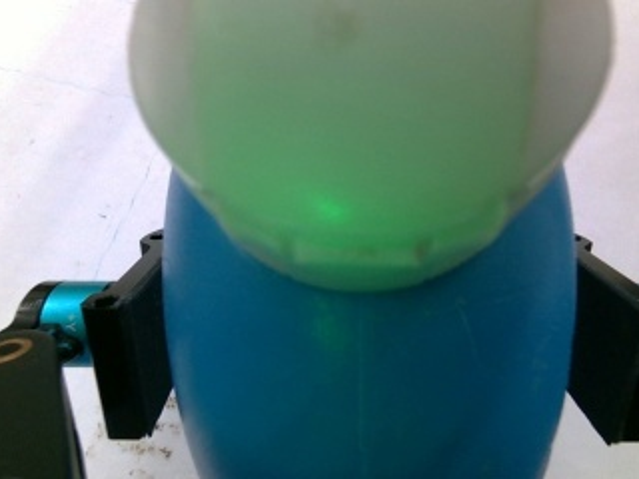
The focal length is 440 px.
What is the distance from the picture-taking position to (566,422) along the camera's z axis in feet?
0.616

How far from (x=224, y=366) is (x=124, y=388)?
20 mm

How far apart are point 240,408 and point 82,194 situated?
225mm

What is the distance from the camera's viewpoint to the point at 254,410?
66 millimetres

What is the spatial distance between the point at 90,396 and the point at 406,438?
0.198m

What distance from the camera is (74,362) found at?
7.3 centimetres

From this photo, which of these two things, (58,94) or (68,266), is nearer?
(68,266)

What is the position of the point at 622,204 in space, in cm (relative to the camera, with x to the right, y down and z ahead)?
(15.4, -1.8, 21.9)

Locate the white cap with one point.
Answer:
(366,120)

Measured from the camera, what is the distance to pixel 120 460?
19.8 centimetres

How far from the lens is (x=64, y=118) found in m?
0.267

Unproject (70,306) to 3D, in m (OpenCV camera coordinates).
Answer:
(-0.044, 0.012, 0.076)

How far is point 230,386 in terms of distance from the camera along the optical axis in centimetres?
6.8

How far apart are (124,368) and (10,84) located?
11.57 inches

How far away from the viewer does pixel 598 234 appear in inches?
8.41

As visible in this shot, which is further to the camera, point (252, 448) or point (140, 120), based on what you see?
point (140, 120)

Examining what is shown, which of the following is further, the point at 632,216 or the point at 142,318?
the point at 632,216

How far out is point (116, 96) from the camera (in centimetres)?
26.9

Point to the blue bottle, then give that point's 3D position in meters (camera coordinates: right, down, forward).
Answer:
(366, 380), at (0.007, 0.021, 0.064)
